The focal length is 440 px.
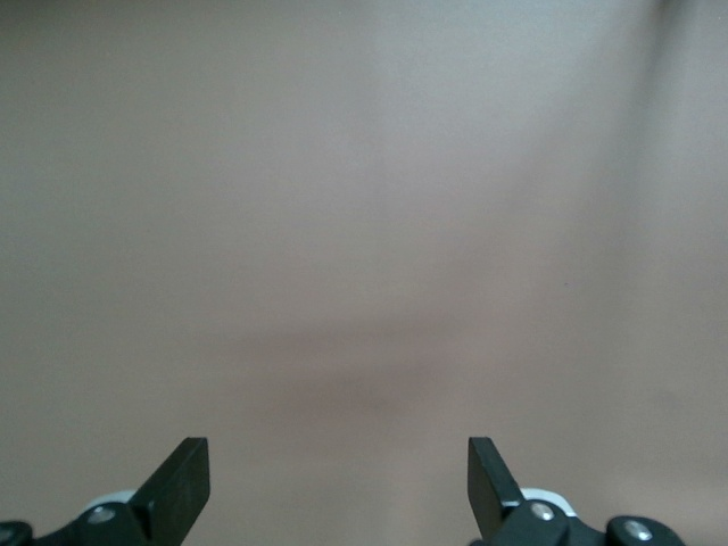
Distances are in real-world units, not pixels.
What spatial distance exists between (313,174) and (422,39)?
0.721ft

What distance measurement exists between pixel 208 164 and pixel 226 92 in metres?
0.09

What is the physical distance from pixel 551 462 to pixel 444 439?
0.547ft

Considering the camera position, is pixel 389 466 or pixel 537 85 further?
pixel 389 466

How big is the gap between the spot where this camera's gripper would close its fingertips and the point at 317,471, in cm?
52.9

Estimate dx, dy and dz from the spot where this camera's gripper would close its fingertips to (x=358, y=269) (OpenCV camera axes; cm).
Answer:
(-0.1, -7.4, 43.4)

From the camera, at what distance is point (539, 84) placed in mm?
568

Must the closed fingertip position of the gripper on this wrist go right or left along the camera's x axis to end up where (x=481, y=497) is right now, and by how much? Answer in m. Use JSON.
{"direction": "right", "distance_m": 0.045}

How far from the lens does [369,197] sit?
58.4 cm

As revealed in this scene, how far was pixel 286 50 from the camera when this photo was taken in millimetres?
552

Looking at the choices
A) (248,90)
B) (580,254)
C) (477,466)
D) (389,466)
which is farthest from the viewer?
(389,466)

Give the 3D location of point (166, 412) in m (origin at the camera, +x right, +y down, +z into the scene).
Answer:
(-0.284, 0.190, 0.620)

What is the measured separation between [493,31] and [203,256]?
47.6 centimetres

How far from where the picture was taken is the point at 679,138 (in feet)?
1.92

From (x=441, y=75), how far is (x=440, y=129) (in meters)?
0.07

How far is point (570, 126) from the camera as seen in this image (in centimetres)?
57.8

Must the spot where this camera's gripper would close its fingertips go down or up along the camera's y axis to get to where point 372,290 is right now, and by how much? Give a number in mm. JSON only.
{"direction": "up", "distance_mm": 45}

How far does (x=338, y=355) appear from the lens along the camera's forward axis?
24.23 inches

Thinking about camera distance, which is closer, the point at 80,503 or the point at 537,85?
the point at 537,85

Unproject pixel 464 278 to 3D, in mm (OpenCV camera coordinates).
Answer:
(133, 0, 605)

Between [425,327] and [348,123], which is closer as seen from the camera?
[348,123]

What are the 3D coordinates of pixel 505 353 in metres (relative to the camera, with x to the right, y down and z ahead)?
(0.196, 0.107, 0.624)

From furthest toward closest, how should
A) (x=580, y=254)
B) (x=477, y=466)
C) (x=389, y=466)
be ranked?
(x=389, y=466) → (x=580, y=254) → (x=477, y=466)

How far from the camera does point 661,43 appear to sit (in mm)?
566

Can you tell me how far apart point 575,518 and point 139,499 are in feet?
0.36

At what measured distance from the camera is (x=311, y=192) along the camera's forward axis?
0.58 meters

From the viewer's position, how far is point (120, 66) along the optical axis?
21.57 inches
